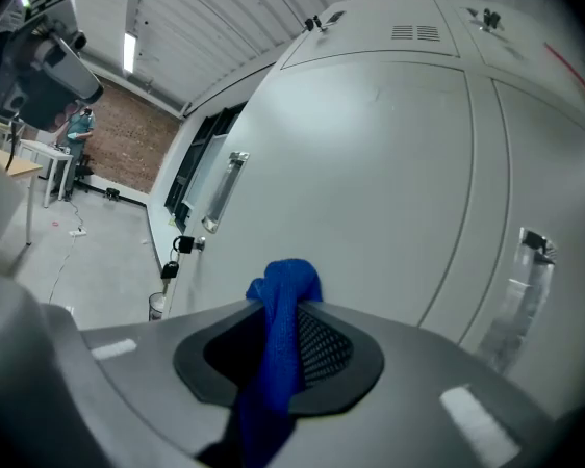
Could you estimate how far the point at [390, 126] is from the camera?
0.095 m
Which has the lower depth value, the point at [389, 136] or the point at [248, 87]?
the point at [389, 136]
Which sits in front relative to the camera, the point at [258, 81] or the point at [375, 276]?
the point at [375, 276]
Tell me the distance between the point at [389, 136] and the point at [390, 126].
0.011 m
what is distance of the point at [408, 292] to the camera
0.078 m
How distant is the point at [258, 81] from the point at [248, 87]?
0.262 m
Kindly provide the distance between the point at [358, 219] and the point at [375, 276].
0.037 m
Depth of the point at [358, 219] from the viewer?
0.100 m
